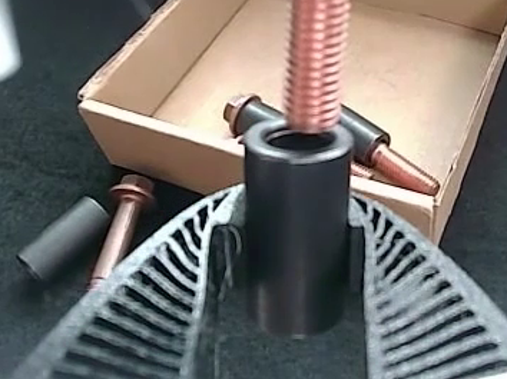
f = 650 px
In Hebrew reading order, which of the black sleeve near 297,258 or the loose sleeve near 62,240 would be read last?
the loose sleeve
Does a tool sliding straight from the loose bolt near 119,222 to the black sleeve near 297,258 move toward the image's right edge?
yes
